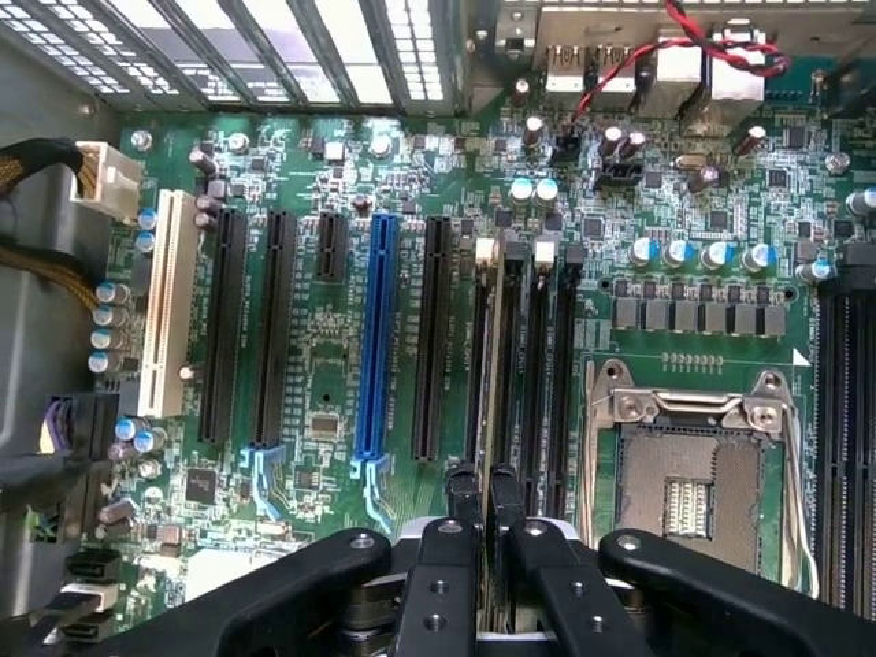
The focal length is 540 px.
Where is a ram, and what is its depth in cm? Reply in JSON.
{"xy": [483, 356], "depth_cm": 19.9}
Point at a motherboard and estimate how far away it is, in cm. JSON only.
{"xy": [315, 370], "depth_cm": 20.8}
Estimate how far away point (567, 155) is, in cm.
19.8
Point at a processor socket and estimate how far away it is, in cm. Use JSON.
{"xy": [685, 479], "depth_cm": 19.1}
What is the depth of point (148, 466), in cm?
20.8
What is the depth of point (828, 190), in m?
0.196
